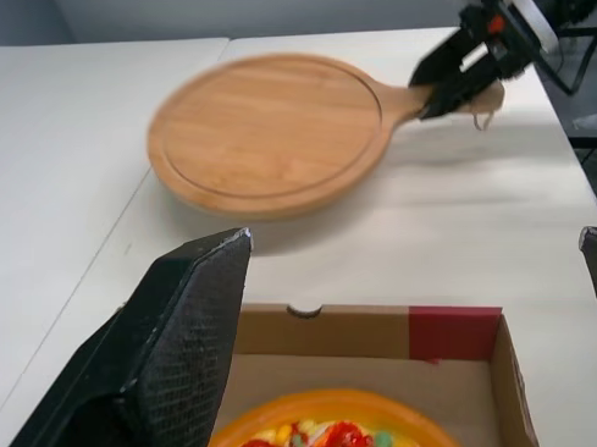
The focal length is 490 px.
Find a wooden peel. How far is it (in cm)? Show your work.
Location: (269, 136)
Endpoints: (148, 137), (390, 137)
Span in pixels = 390 - 148 = 242 px
Actual span: about 19.6 cm
Distance = focal length * actual span / span in pixels = 490 * 19.6 / 242 = 39.7 cm
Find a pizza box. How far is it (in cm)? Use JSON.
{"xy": [445, 362], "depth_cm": 29.0}
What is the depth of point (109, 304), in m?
0.342
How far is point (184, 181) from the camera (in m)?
0.355
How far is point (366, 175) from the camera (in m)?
0.356
